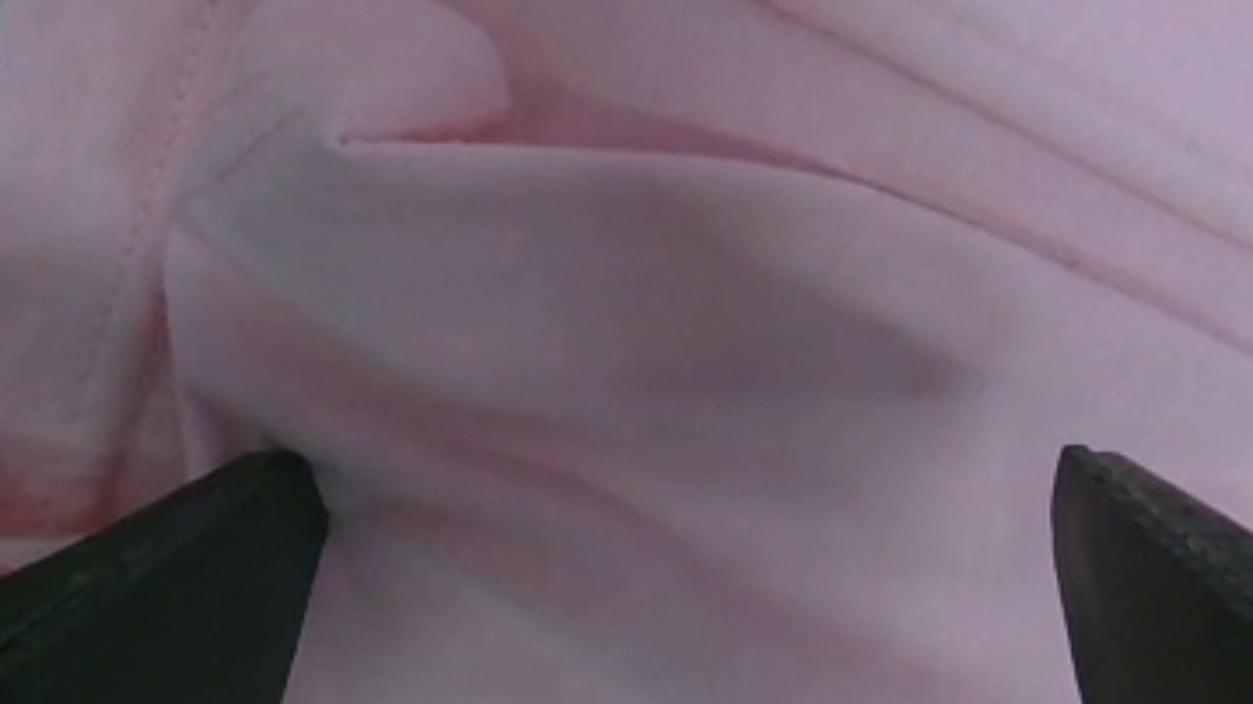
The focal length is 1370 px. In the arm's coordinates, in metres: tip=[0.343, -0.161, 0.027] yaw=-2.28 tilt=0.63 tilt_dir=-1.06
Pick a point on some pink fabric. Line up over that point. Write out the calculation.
Pink fabric: pixel (719, 15)
Where the gripper would land: (662, 446)
Gap right in the image ≈ 0.007 m
Gap up in the image ≈ 0.048 m
Image right, in the arm's axes = (cos(yaw), sin(yaw)) = (cos(-2.28), sin(-2.28)) = (-0.651, -0.759)
Image up, in the arm's axes = (-sin(yaw), cos(yaw)) = (0.759, -0.651)
Move = gap right × image right + gap up × image up = 0.007 × (-0.651, -0.759) + 0.048 × (0.759, -0.651) = (0.032, -0.037) m
Target = tip + move = (0.343, -0.161) + (0.032, -0.037) = (0.375, -0.198) m
Distance to move = √(0.032² + (-0.037)²) = 0.049 m
Lined up before the move (within 0.02 m)? 0.049 ≥ 0.02, so no
